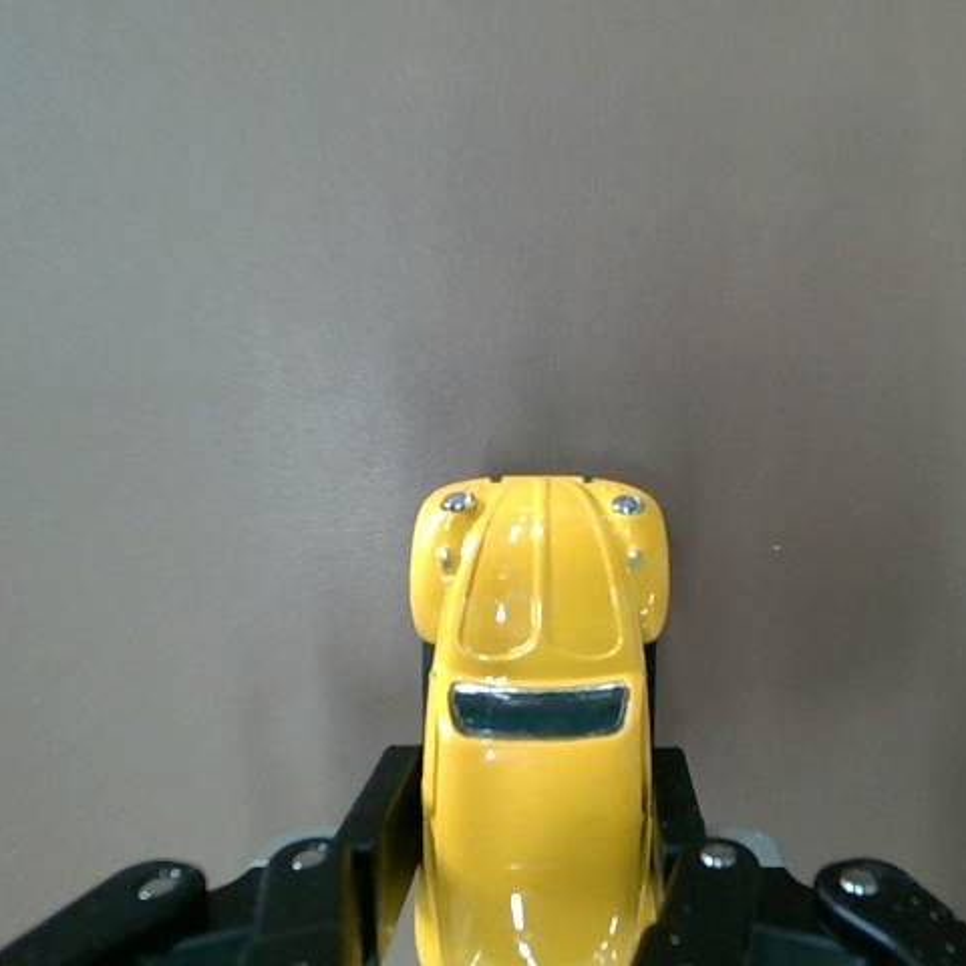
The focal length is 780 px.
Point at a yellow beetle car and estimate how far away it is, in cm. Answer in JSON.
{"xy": [538, 572], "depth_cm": 13.1}
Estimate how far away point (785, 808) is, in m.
0.196
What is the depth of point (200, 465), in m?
0.184
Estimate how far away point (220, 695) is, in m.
0.186
